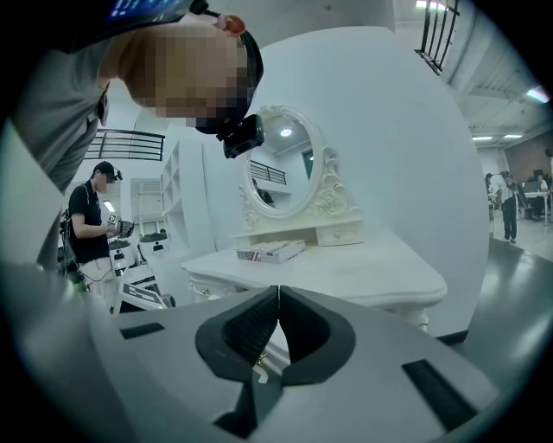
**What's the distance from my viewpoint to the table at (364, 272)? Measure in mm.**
223 mm

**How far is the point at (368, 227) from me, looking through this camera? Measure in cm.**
49.3 cm

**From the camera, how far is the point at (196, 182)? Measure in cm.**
109.6 cm

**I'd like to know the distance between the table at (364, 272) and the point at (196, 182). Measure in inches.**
54.3 in

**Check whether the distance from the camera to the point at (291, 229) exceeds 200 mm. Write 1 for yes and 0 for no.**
1

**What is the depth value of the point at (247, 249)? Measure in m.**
0.523 m

